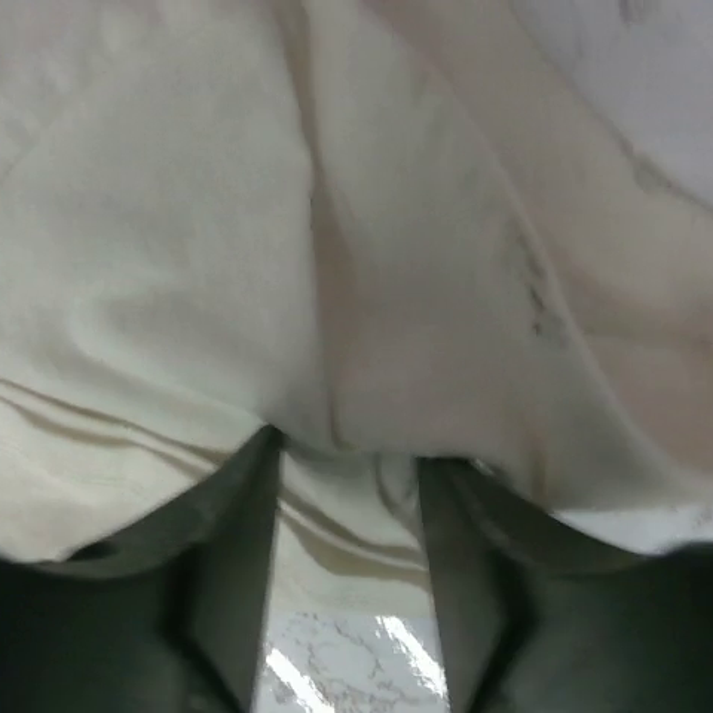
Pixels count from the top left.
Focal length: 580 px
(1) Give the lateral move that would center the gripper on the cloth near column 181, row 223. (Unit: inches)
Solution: left by 1.6 inches
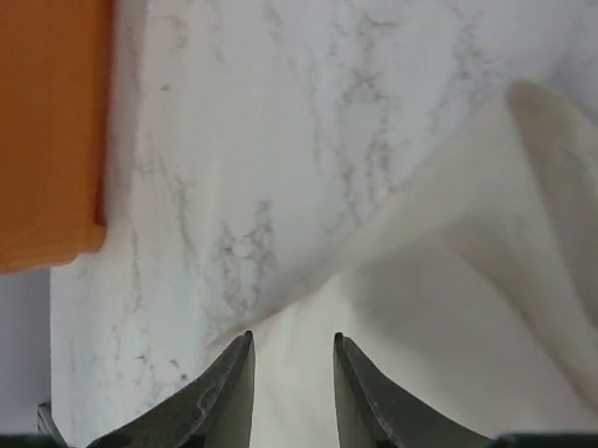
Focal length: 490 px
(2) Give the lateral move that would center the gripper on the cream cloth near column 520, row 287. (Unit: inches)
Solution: right by 3.4 inches
